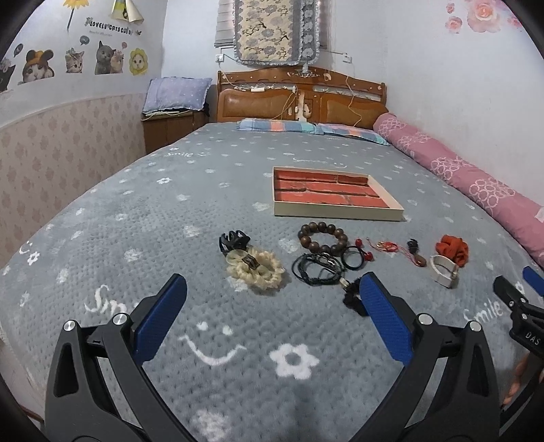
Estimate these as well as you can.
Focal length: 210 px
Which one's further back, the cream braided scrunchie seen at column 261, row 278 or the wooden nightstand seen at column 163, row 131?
The wooden nightstand.
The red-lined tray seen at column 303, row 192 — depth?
57 centimetres.
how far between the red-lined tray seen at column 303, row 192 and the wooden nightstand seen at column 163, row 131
180 centimetres.
